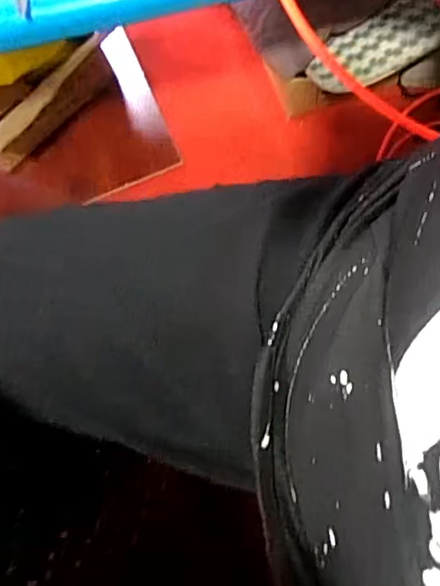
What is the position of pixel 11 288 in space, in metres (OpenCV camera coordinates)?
(-0.122, -0.006, 0.363)

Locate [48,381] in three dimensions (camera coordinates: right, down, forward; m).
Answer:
(-0.097, 0.048, 0.361)

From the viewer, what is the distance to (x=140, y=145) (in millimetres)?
984

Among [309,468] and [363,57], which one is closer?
[309,468]

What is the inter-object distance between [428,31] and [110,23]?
539 mm

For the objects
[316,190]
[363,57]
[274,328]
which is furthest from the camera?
[363,57]

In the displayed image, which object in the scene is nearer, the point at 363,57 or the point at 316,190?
the point at 316,190

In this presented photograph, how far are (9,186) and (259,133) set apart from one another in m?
0.439

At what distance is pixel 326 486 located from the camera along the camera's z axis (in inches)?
12.04

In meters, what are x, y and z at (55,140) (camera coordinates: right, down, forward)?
(-0.288, -0.277, 1.010)

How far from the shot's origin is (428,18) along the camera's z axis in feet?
2.536

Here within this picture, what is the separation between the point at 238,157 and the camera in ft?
3.214

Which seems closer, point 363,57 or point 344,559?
point 344,559

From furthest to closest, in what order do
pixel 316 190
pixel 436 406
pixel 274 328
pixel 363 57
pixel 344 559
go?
pixel 363 57, pixel 316 190, pixel 274 328, pixel 344 559, pixel 436 406

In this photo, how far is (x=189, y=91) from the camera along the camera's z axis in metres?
0.982

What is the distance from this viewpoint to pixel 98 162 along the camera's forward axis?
0.998m

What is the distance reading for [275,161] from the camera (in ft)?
3.228

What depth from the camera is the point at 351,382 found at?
28.4cm

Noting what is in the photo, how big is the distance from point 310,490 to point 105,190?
29.98 inches

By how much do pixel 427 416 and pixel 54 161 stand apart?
0.929 metres

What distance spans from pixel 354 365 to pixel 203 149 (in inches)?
29.95

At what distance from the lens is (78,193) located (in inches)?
39.13

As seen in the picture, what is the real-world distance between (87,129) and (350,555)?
881 mm
